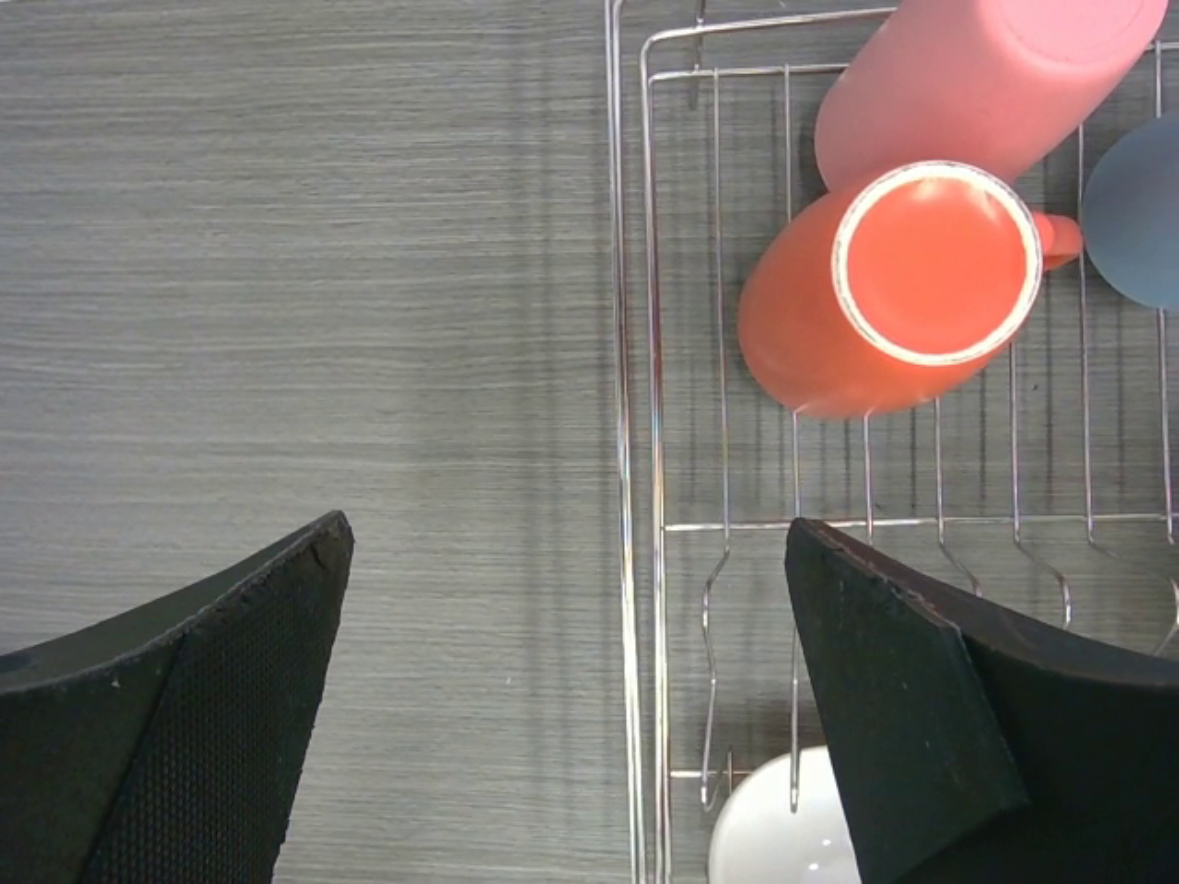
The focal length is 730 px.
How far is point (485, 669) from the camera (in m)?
0.34
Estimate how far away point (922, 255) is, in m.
0.20
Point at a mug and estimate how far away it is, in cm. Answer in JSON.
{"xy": [903, 280], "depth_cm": 19.8}
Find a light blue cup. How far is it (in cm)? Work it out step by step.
Position in the image: (1132, 194)
Endpoints: (1130, 133), (1130, 297)
Size in the image = 297 - 133 = 164 px
Actual size ~ 6.5 cm
Depth = focal length * actual size / size in the image = 730 * 6.5 / 164 = 28.9 cm
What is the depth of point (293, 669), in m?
0.12
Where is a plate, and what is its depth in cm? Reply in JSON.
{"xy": [763, 842], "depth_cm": 33.0}
